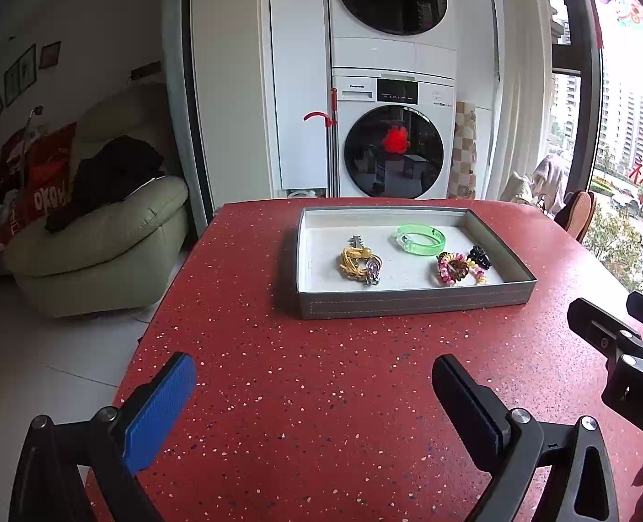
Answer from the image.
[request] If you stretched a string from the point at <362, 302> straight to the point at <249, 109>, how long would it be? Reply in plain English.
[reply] The segment joining the point at <362, 302> and the point at <249, 109> has a length of 90.7 cm.
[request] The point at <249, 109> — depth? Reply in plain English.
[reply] Measured from the camera, the point at <249, 109> is 89.4 cm away.
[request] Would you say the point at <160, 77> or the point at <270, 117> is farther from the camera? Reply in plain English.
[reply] In terms of distance to the camera, between the point at <160, 77> and the point at <270, 117> the larger belongs to the point at <160, 77>.
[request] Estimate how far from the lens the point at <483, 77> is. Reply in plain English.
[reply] From the lens, the point at <483, 77> is about 113.8 cm away.
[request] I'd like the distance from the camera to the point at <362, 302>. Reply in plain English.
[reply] The distance between the lens and the point at <362, 302> is 27.4 cm.
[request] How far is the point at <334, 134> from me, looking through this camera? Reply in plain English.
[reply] From where the picture was taken, the point at <334, 134> is about 104.5 cm away.
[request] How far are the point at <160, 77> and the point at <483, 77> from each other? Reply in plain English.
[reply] A string stretched from the point at <160, 77> to the point at <483, 77> would measure 199.8 cm.
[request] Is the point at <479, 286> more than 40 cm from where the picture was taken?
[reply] Nope.
